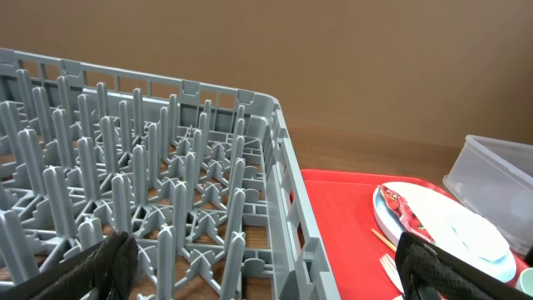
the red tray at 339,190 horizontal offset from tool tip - right 4.6in
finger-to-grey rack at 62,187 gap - 8.5in
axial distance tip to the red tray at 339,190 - 11.5in
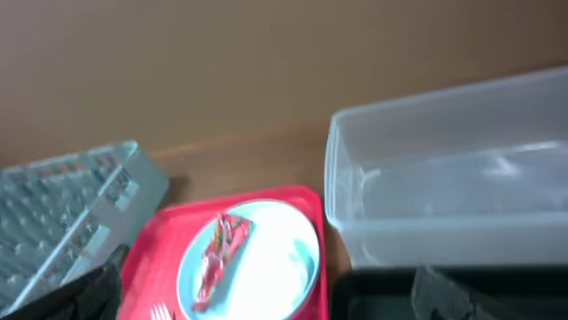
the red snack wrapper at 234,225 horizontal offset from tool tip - left 1.9in
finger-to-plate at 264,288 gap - 10.9in
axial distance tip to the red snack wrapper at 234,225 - 11.1in
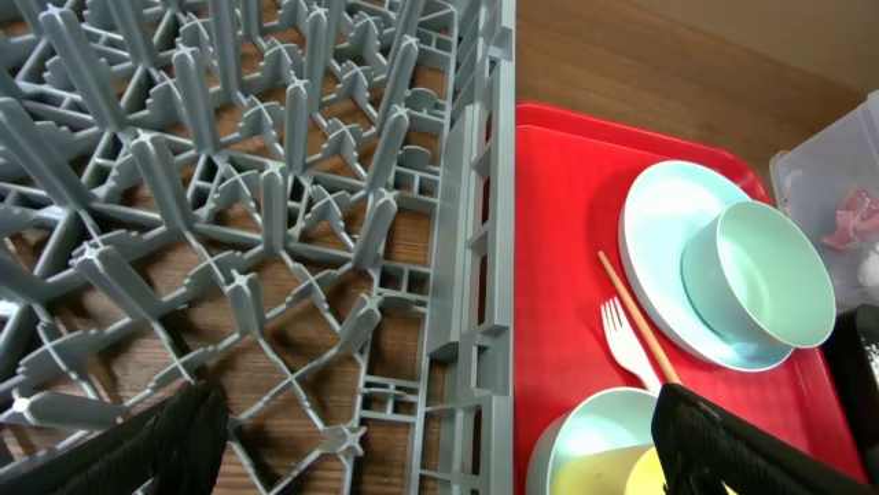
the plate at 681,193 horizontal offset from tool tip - right 8.6in
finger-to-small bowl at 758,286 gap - 16.0in
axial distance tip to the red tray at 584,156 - 12.4in
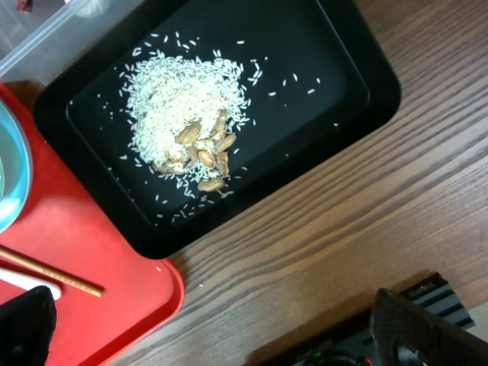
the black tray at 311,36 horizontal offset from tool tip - right 3.3in
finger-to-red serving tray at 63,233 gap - 12.4in
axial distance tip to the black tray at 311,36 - 9.4in
